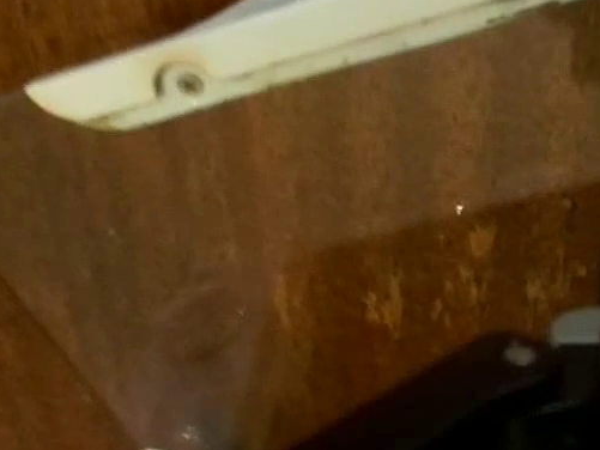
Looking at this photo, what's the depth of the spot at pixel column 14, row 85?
26.8 cm
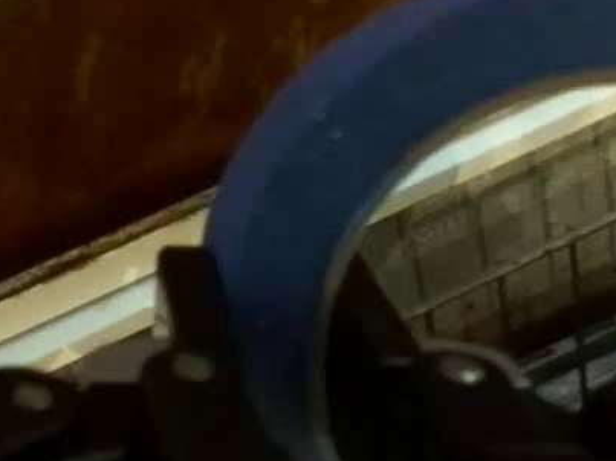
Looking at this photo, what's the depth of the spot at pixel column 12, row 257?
31.1 cm
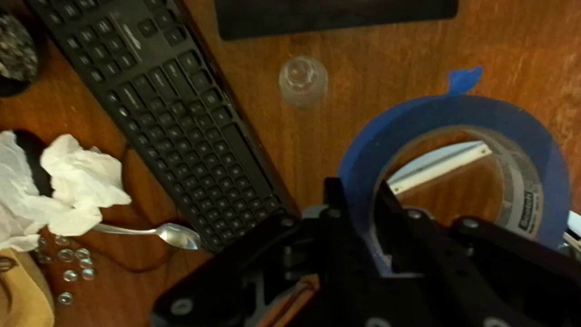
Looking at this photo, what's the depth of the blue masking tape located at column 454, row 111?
14.6 cm
